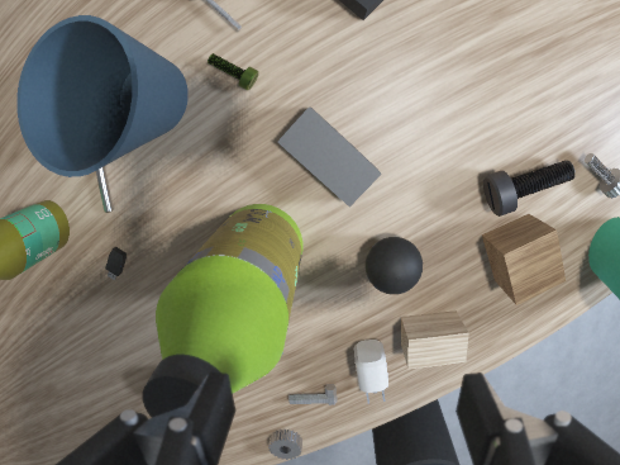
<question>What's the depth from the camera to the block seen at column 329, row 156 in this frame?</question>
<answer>23.5 cm</answer>
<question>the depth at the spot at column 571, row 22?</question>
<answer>21.5 cm</answer>
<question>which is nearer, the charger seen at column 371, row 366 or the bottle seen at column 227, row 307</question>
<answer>the bottle</answer>
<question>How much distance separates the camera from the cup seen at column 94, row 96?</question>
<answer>22.3 cm</answer>
